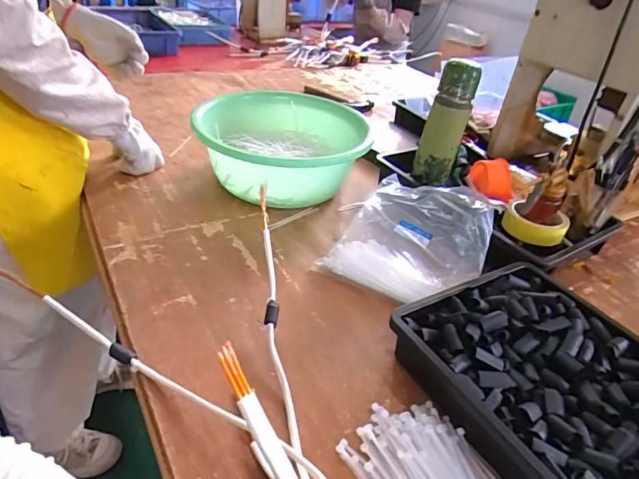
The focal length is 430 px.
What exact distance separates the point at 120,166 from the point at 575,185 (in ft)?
2.571

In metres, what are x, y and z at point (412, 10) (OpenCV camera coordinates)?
(0.430, -1.056, 2.000)

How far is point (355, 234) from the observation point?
64.4cm

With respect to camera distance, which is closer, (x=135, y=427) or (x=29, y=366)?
(x=29, y=366)

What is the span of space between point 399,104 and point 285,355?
0.793m

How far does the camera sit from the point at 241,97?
0.836 metres

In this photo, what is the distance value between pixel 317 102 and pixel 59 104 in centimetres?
45.3

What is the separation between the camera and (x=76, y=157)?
0.722 metres

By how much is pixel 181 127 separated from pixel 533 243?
0.739m

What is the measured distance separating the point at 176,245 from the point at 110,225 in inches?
4.34

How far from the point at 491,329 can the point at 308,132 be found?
0.552 m

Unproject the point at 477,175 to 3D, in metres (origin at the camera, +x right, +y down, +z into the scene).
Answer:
(0.303, -0.124, 0.833)

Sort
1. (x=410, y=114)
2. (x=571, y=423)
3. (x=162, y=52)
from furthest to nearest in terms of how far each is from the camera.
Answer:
(x=162, y=52) > (x=410, y=114) > (x=571, y=423)

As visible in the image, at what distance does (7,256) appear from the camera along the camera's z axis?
0.692m

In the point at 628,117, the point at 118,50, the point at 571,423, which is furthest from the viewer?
the point at 118,50

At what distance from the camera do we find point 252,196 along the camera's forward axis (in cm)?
72.1

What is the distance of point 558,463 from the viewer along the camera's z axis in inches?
14.86

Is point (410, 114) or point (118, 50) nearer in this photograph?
point (118, 50)

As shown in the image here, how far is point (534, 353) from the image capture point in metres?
0.476

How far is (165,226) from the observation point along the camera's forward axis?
26.41 inches

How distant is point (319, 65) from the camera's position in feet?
4.928

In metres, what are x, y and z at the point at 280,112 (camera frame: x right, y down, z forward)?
(-0.078, -0.253, 0.864)

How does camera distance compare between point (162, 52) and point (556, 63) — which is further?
point (162, 52)
